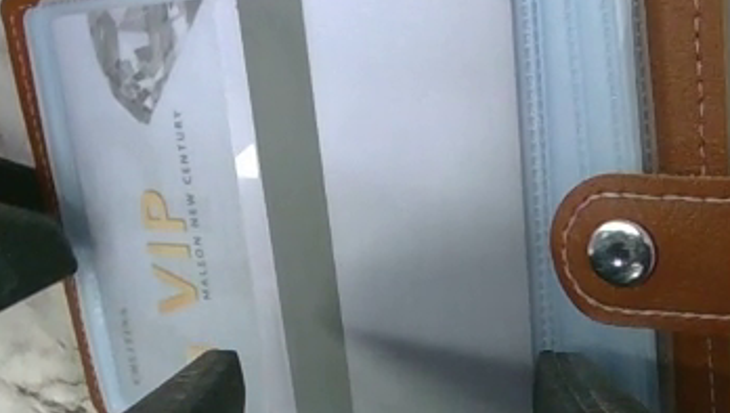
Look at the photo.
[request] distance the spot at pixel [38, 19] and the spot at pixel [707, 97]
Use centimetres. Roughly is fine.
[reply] 14cm
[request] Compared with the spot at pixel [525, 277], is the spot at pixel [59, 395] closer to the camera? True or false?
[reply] False
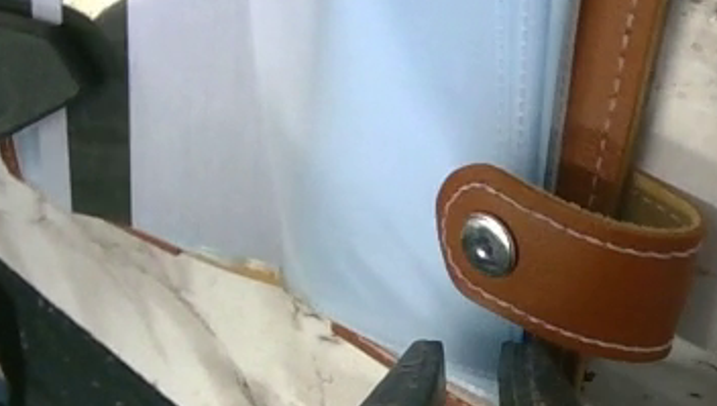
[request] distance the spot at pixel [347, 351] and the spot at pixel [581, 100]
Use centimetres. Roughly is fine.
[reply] 9cm
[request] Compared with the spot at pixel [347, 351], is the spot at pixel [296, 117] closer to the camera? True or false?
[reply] True
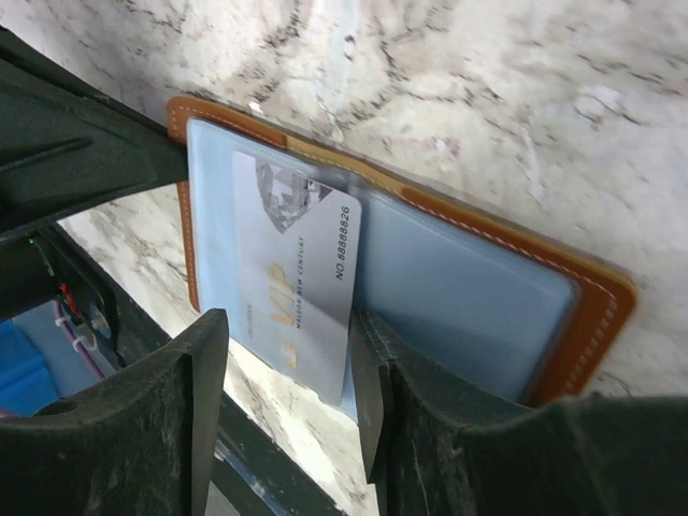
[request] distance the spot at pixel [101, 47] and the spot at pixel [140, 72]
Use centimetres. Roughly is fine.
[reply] 3cm
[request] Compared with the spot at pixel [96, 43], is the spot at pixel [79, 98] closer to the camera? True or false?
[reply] True
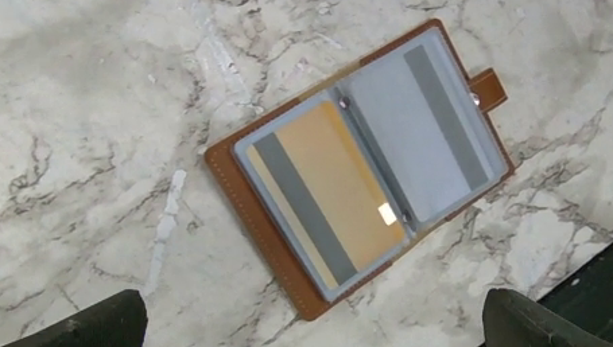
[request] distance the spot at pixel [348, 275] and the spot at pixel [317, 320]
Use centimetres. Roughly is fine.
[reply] 3cm
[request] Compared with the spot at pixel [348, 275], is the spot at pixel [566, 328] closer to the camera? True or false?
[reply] True
